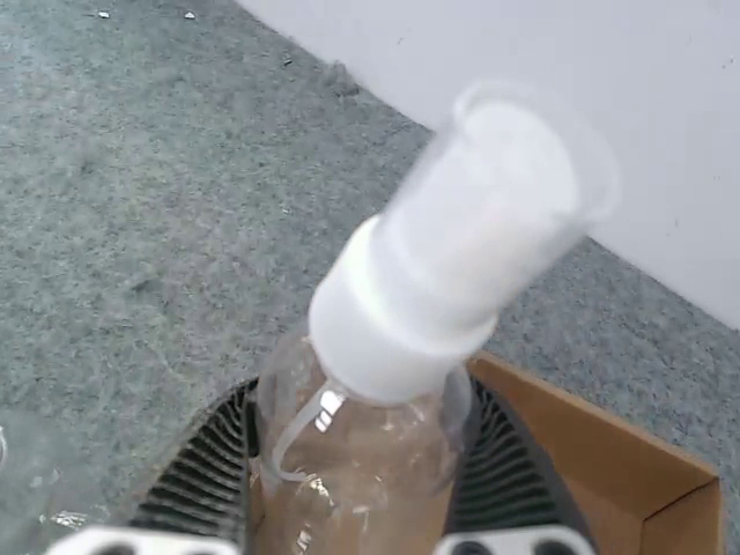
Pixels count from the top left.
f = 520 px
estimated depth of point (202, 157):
0.408 metres.
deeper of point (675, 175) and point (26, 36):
Point (26, 36).
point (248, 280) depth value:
0.348 metres.
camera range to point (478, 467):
0.100 metres.
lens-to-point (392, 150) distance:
0.458 metres.
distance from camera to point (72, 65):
0.444 metres.
